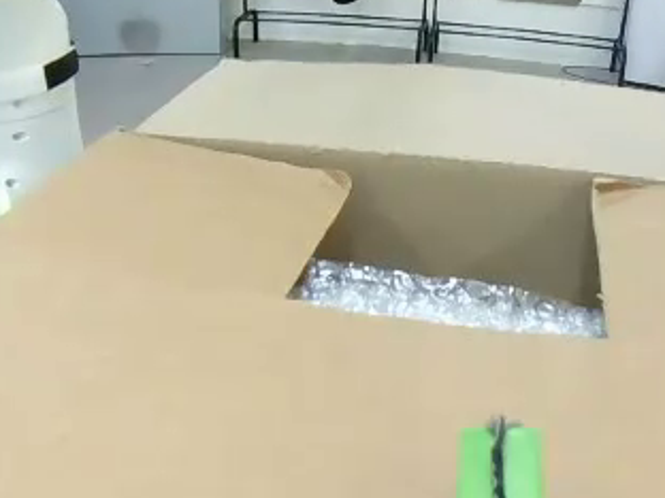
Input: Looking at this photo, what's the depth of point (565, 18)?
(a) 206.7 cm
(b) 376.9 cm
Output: b
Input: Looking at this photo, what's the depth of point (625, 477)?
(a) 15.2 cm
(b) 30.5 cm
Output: a
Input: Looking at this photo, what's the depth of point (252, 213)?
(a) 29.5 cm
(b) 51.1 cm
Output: a
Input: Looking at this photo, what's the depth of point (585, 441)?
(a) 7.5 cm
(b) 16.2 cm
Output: b
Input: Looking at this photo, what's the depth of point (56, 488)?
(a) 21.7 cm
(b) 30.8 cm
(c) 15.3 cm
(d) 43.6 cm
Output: c
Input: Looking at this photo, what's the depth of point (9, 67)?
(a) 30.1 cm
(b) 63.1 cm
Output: b
